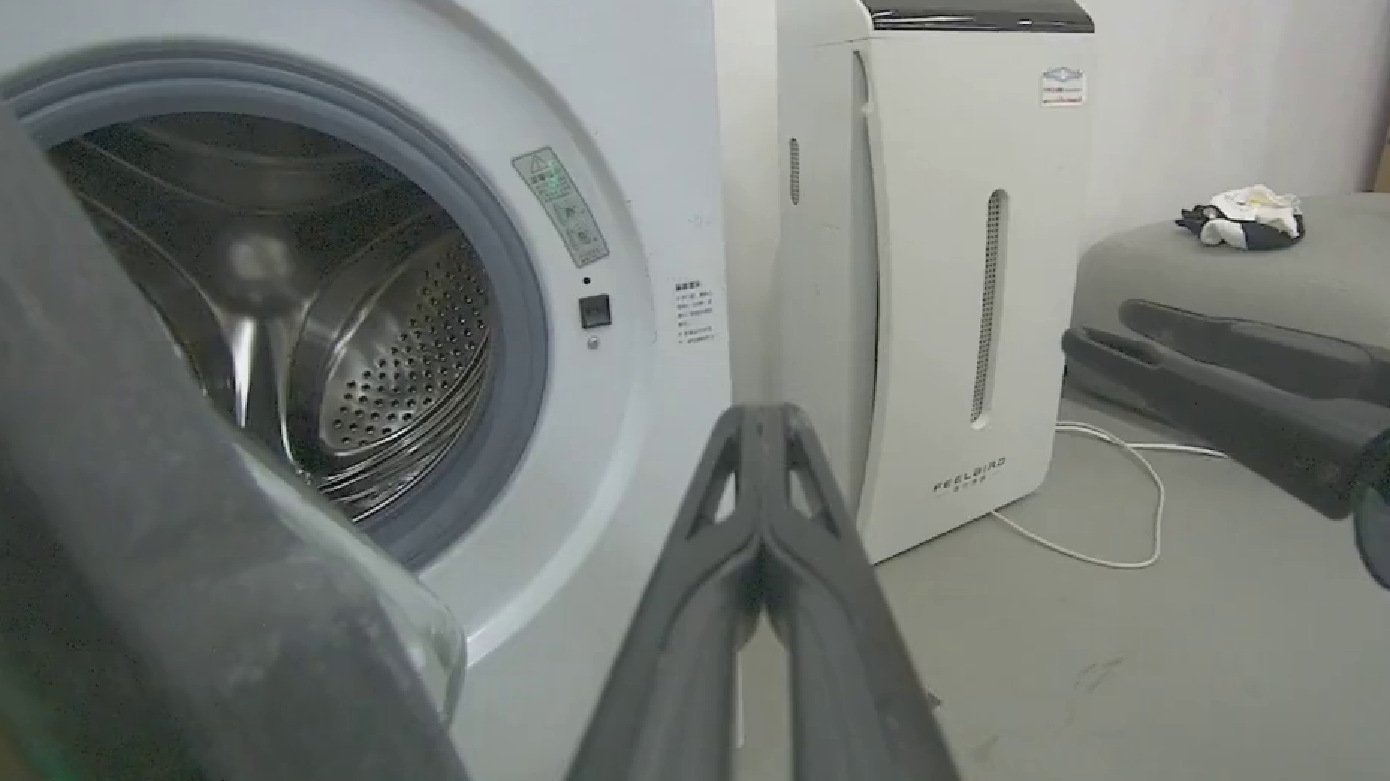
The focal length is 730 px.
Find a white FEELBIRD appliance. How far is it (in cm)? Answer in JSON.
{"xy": [934, 51], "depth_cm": 78.7}
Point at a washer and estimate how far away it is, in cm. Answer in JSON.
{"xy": [255, 29], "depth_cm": 36.4}
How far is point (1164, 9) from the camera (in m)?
1.463
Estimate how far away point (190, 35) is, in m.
0.352
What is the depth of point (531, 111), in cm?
44.4
